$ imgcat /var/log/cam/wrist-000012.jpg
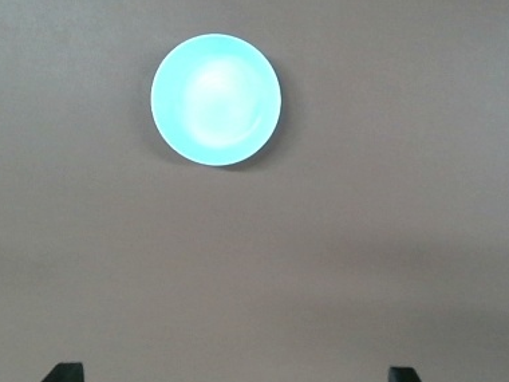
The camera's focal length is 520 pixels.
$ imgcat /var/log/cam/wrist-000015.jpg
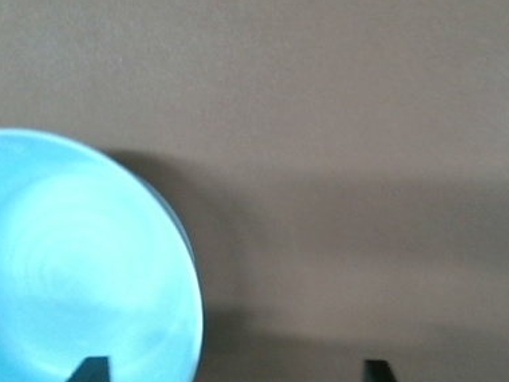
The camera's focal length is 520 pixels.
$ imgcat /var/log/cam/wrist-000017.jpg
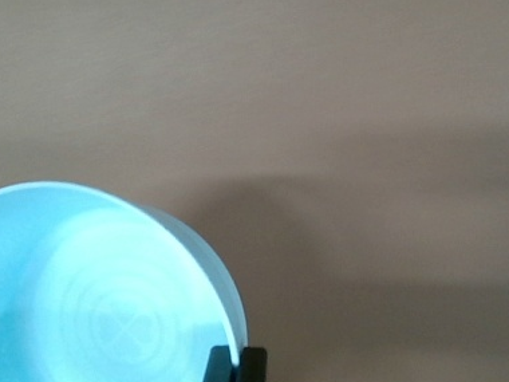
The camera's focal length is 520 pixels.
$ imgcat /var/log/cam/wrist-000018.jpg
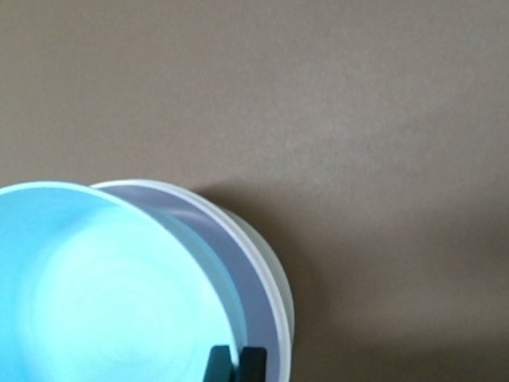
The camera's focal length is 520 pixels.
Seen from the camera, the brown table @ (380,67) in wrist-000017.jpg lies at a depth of 23.0 centimeters.
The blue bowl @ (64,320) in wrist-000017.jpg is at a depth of 19.7 centimeters.
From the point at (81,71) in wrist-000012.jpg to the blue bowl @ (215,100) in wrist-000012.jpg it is 13.8 centimeters.
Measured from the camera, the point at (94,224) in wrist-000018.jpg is 19.3 centimeters away.
